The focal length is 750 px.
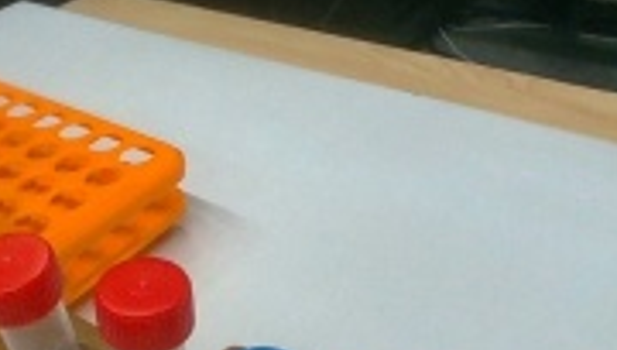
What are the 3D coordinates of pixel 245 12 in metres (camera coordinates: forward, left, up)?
(1.784, 0.155, 0.386)

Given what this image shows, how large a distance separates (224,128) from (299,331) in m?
0.182

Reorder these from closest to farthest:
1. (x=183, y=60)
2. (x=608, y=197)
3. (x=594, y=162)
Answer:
(x=608, y=197) < (x=594, y=162) < (x=183, y=60)

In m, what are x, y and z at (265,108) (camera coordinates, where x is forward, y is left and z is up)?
(0.488, 0.029, 0.043)

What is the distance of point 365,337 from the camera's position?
318 millimetres

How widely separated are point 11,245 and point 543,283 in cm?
25.2

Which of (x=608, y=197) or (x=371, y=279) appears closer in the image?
(x=371, y=279)

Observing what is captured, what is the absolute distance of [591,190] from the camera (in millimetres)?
402

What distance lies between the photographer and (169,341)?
0.149 meters

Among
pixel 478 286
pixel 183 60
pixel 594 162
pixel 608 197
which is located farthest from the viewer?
pixel 183 60

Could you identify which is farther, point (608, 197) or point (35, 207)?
point (608, 197)

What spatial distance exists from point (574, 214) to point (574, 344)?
90 mm

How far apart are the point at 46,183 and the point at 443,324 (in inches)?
7.48

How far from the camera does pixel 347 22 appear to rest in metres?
1.721

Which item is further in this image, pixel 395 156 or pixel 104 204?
pixel 395 156

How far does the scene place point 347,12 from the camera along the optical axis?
67.16 inches

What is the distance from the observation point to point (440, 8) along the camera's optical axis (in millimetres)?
2058

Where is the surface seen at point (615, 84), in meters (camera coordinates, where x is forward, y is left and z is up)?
(1.821, -0.691, 0.205)

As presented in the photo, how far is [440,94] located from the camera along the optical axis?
53.4 centimetres

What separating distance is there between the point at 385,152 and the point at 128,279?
297 mm

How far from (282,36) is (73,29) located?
17.6cm

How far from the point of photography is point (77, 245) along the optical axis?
308 millimetres

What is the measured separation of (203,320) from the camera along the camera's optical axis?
0.326 metres
